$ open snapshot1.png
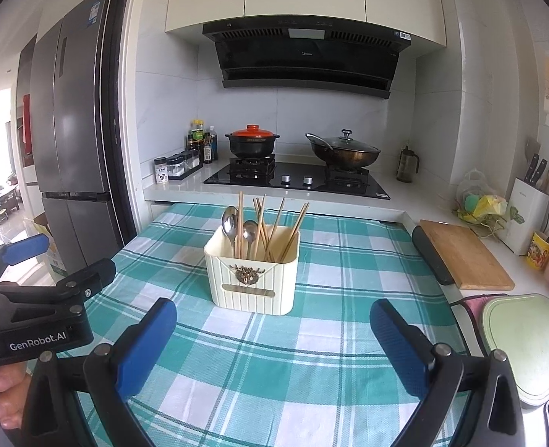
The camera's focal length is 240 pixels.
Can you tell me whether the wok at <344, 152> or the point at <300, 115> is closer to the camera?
wok at <344, 152>

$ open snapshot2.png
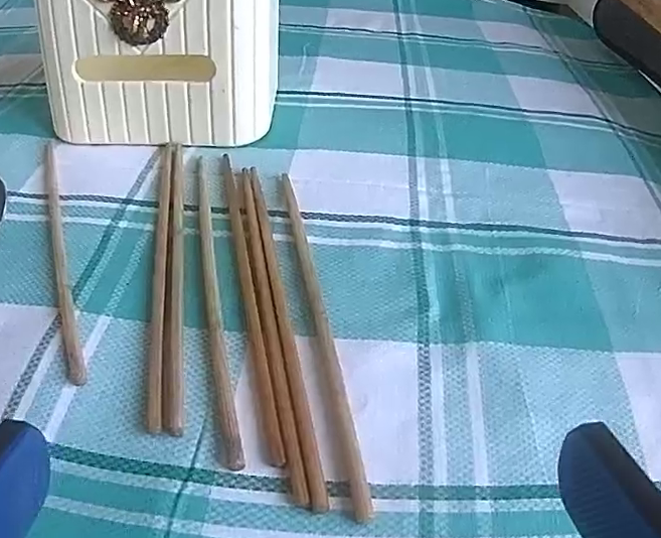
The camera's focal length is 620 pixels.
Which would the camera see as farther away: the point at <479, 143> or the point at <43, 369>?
point at <479, 143>

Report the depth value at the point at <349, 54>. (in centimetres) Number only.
56.2

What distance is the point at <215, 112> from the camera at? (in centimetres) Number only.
39.6

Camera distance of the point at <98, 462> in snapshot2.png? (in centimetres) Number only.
22.1

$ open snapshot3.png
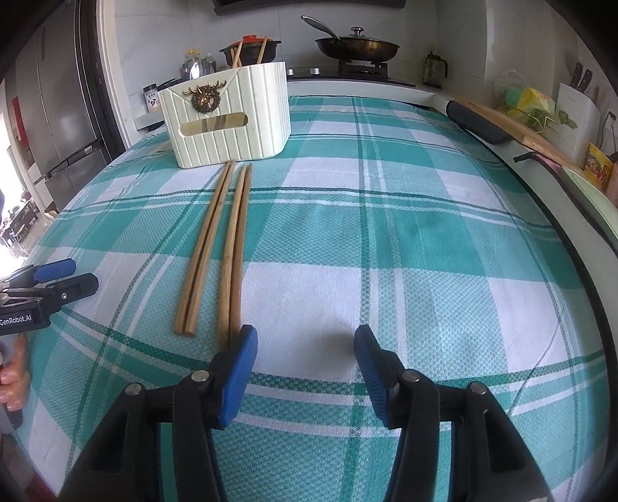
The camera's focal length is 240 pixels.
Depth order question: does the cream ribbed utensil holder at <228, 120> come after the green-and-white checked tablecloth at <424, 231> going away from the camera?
Yes.

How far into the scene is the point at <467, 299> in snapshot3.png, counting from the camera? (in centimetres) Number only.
13.1

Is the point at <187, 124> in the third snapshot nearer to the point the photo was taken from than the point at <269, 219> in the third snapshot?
No.

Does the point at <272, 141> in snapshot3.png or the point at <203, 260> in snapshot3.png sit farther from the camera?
point at <272, 141> in snapshot3.png

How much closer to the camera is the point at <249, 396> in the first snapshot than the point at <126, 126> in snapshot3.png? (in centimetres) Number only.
29.3

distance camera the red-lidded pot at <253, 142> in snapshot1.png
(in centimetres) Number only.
96.6

